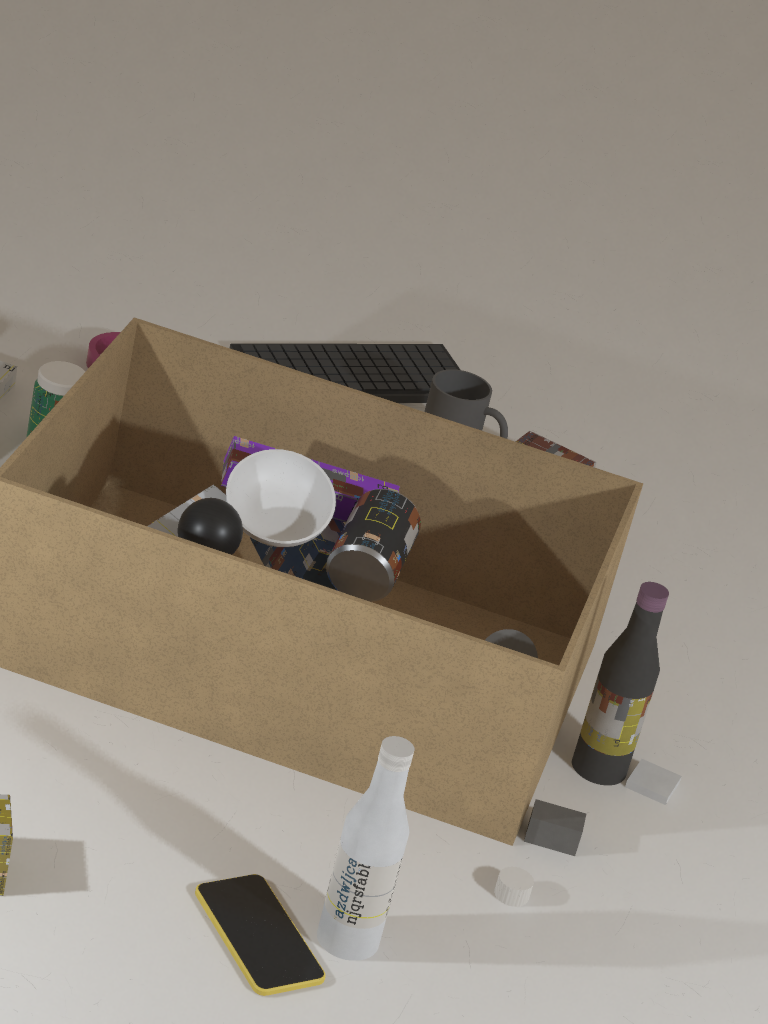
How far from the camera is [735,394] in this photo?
3.544 m

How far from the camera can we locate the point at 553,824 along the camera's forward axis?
2.608m

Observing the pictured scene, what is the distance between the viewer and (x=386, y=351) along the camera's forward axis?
340.8 centimetres

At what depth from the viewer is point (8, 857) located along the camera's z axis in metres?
2.375

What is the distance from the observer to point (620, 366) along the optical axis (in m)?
3.544

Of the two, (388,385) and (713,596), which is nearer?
(713,596)

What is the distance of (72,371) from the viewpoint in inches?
119.49

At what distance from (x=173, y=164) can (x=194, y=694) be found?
4.431 feet

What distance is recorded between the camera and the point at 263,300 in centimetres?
349.3

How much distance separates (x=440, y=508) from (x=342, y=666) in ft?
1.293

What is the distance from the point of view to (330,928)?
2.415 m

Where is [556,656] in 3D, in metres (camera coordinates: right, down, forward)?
(0.193, 0.162, 2.913)

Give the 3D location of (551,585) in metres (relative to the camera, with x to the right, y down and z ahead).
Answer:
(0.188, 0.083, 2.924)

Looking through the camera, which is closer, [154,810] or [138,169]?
[154,810]

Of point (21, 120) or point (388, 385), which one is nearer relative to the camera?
point (388, 385)

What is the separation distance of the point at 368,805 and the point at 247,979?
19.6cm

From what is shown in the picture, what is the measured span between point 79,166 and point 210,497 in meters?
1.132
